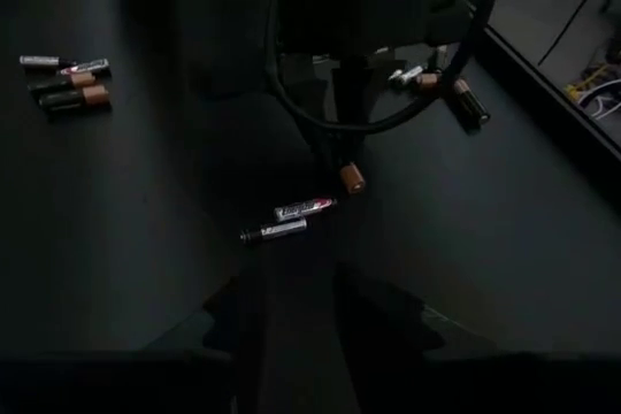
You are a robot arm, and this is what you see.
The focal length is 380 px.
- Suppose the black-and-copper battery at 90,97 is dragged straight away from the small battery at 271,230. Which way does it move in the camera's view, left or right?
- Left.
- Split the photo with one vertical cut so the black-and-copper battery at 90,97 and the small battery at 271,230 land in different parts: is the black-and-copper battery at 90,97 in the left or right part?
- Left.
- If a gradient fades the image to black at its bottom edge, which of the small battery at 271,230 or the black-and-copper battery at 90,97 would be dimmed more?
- The small battery.
